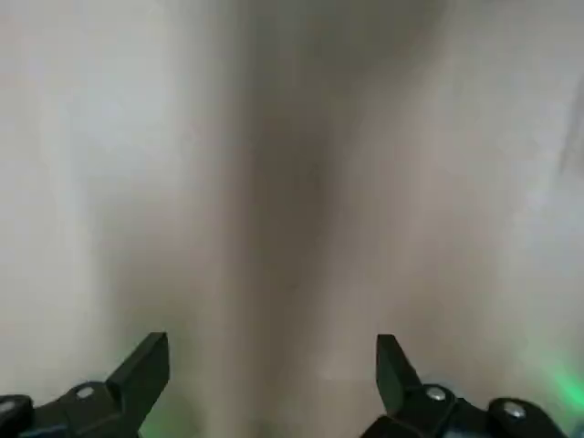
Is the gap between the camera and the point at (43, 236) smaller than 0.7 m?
Yes
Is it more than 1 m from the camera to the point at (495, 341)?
No
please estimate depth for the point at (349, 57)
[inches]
Its depth is about 14.5 in.
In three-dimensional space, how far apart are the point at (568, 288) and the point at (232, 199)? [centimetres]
Roughly 49.7 cm in a straight line.
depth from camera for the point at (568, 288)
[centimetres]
Its depth is about 51.0 cm.
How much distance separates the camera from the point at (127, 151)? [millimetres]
Depth: 403 mm.
